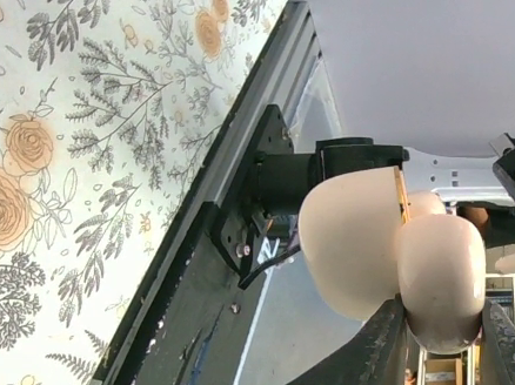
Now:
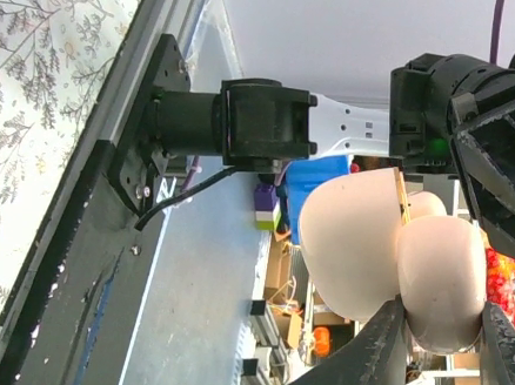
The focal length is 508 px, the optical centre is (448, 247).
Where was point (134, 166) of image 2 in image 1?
[235, 225]
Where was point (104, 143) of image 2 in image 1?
[208, 205]
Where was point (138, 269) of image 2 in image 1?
[237, 328]
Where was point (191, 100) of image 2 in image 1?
[289, 161]
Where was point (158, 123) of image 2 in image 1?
[259, 185]
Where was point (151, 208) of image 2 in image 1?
[252, 267]
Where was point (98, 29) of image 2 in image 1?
[207, 100]
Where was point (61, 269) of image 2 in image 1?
[160, 325]
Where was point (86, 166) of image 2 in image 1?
[191, 226]
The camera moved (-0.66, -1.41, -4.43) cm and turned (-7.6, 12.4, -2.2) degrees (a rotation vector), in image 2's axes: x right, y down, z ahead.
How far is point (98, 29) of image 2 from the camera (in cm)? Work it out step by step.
Same point in image 1: (207, 100)
Lens distortion: too large to triangulate
Estimated depth ≈ 40.8 cm
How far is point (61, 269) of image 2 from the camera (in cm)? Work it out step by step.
Same point in image 1: (160, 325)
Lens distortion: too large to triangulate
Estimated depth ≈ 36.0 cm
